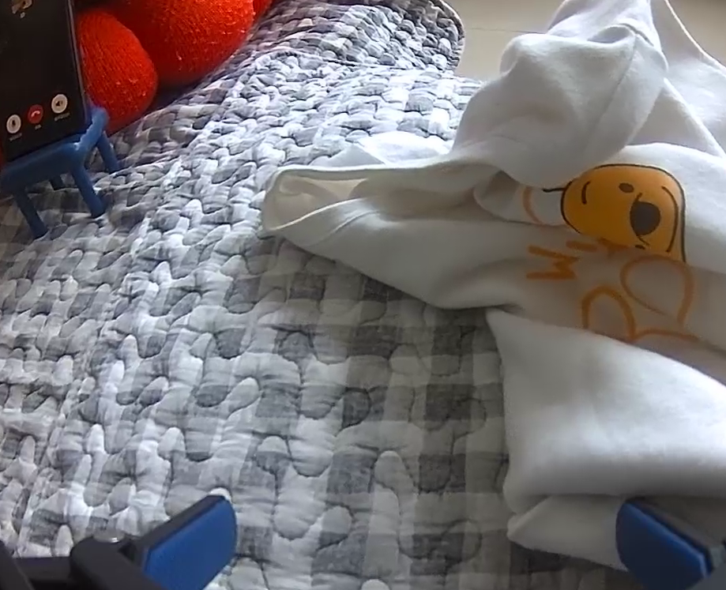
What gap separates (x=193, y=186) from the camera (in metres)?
0.344

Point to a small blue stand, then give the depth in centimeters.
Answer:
(58, 163), 34.2 centimeters

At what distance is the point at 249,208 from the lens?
1.050ft

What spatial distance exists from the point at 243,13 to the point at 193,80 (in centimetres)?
7.0

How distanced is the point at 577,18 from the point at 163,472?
25.1cm

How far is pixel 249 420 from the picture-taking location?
22.9 centimetres

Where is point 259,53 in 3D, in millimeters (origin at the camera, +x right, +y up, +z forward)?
(-93, 212, 484)

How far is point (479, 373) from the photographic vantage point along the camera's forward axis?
0.231m

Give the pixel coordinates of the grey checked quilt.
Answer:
(157, 321)

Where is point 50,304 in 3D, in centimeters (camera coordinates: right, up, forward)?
(-19.1, -0.1, 32.6)

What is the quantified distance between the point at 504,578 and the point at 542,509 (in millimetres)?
41

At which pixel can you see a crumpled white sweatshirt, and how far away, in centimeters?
(710,313), 17.9 centimeters

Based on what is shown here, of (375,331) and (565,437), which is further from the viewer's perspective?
(375,331)

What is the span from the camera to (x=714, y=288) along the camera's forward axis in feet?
0.573

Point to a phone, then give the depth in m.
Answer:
(31, 37), 0.327 m

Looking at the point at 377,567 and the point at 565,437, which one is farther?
the point at 377,567

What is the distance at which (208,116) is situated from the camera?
422mm

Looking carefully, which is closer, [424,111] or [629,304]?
[629,304]

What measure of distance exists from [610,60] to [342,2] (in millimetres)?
470

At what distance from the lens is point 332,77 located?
0.446m

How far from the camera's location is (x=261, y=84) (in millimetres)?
432
